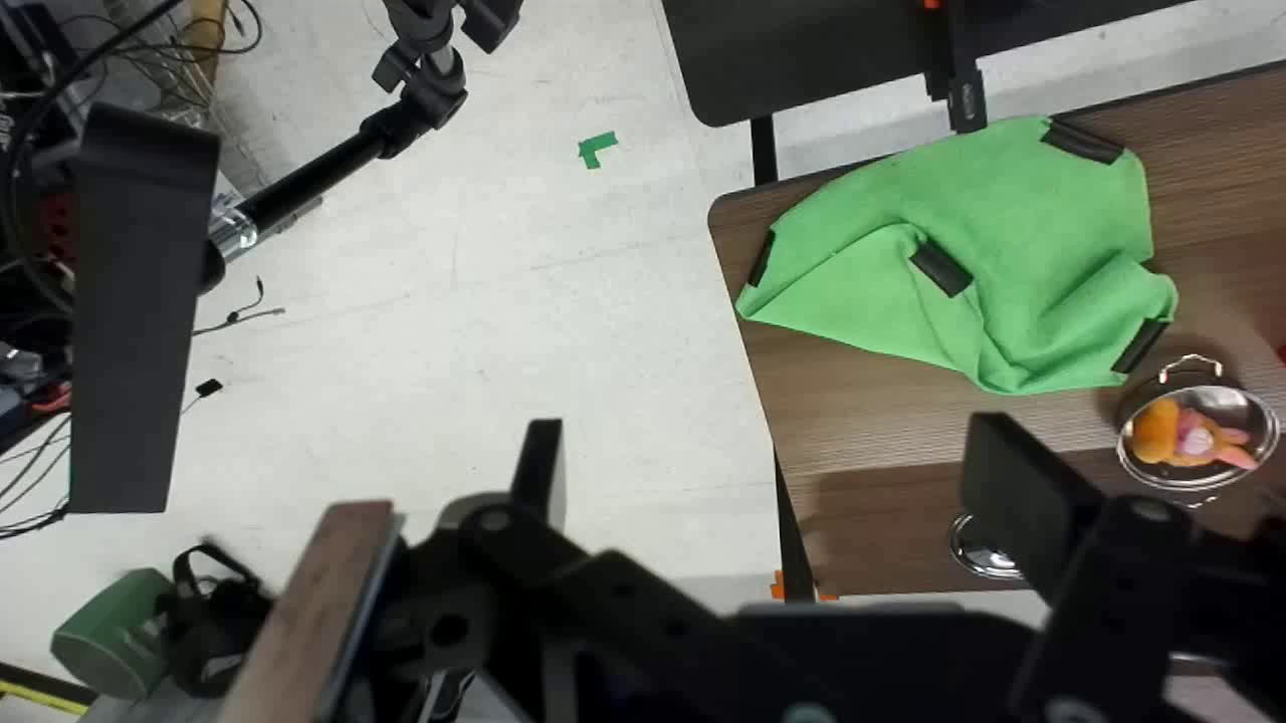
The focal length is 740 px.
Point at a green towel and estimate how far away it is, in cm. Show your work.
Position in the image: (1033, 212)
Edge pixels: (813, 193), (1177, 302)
Size in the image = √((1177 - 813)² + (302 - 193)²) = 380 px
Real size ≈ 26.9 cm
Depth = focal length · real size / size in the image = 740 · 26.9 / 380 = 52.4 cm
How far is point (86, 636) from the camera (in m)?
2.338
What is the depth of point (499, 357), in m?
1.678
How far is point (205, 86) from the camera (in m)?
1.318
